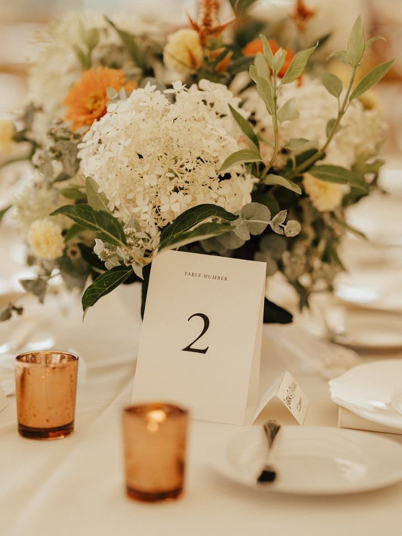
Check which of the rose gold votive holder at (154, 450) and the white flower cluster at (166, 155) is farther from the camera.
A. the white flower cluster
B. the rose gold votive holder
A. the white flower cluster
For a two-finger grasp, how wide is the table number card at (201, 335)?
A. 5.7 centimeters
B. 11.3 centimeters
B. 11.3 centimeters
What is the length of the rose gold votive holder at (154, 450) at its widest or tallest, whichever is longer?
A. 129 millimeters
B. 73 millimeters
B. 73 millimeters
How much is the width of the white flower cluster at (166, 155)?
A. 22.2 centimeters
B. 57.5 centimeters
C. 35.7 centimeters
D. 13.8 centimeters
D. 13.8 centimeters
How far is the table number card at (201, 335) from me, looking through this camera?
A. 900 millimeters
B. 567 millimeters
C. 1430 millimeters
A. 900 millimeters
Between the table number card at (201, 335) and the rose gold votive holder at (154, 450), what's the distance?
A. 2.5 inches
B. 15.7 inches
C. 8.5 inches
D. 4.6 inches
C. 8.5 inches
